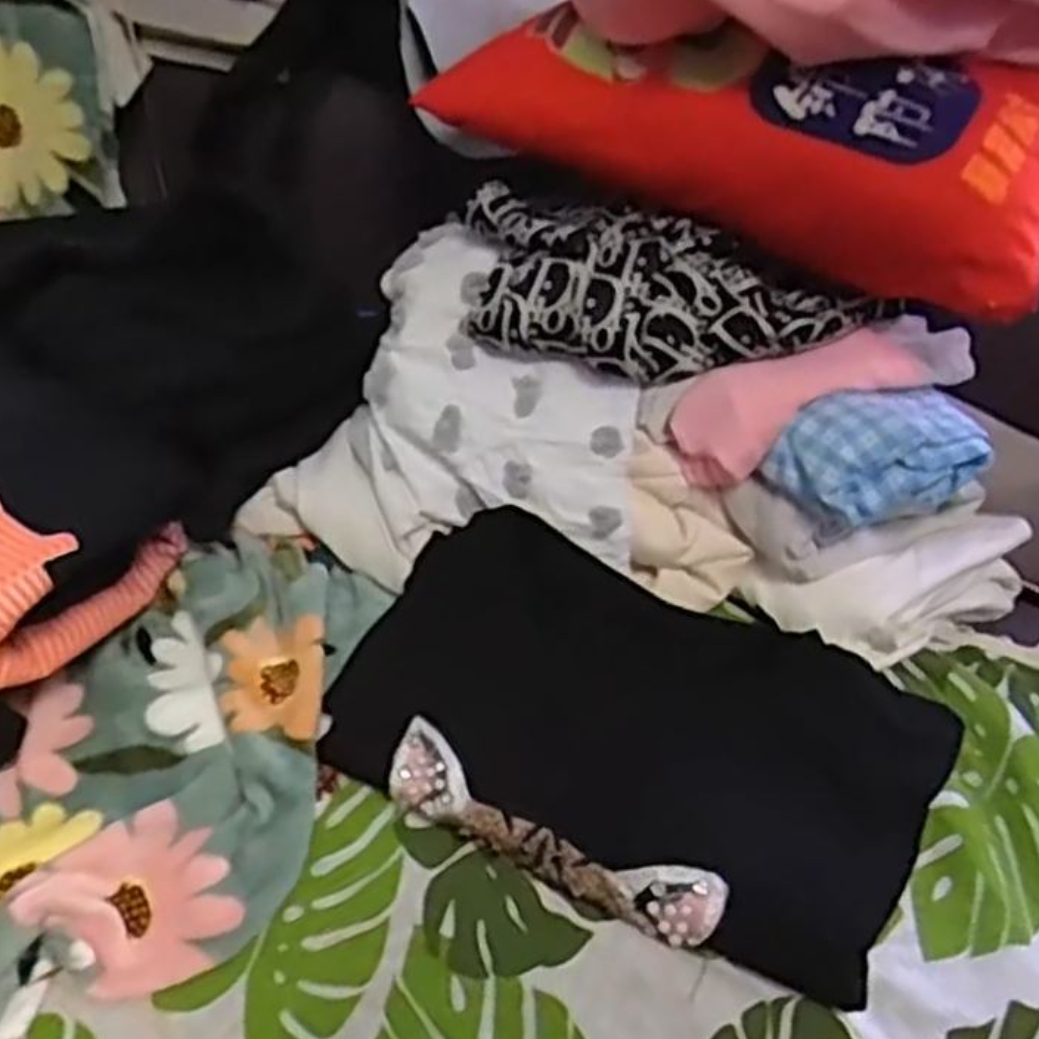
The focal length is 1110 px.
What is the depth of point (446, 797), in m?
0.52
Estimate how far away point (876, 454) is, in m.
0.58
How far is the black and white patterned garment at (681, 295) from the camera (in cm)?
65.3
